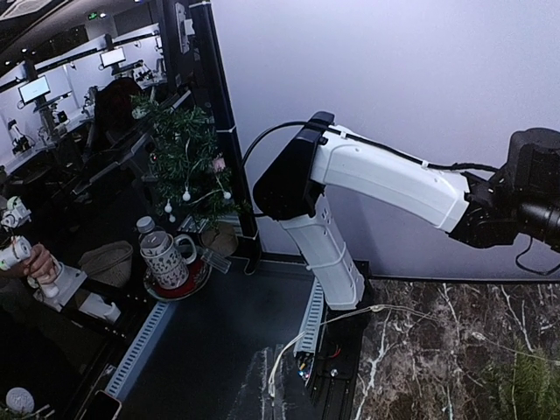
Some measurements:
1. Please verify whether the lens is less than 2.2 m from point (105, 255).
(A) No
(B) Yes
B
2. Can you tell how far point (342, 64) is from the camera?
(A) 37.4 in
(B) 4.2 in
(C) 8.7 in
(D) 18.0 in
D
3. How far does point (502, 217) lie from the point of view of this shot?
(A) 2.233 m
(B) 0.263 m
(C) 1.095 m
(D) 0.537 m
B
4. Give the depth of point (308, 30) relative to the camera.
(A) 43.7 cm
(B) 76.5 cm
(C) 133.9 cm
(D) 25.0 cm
A
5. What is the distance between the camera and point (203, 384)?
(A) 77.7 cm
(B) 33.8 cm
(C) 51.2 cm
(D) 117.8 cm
C
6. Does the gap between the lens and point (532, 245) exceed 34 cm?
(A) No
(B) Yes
B
